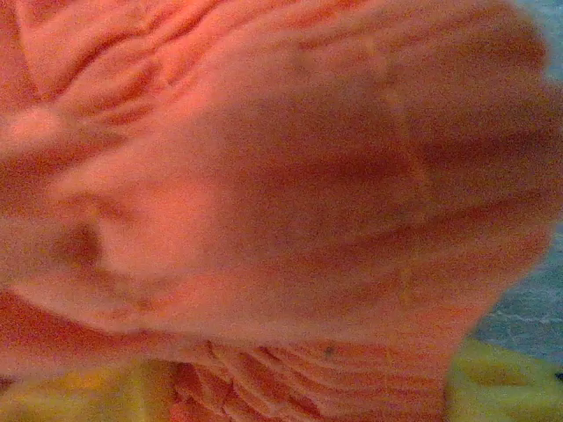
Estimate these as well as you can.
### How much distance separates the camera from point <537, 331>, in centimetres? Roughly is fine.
Estimated at 9 cm.

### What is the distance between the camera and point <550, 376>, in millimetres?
Point <550, 376> sits about 63 mm away.

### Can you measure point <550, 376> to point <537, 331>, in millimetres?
Roughly 26 mm.

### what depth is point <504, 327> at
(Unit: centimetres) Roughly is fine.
9 cm from the camera.

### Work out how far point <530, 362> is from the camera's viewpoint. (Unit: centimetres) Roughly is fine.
Maybe 7 cm.

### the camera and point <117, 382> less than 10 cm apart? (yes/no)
Yes

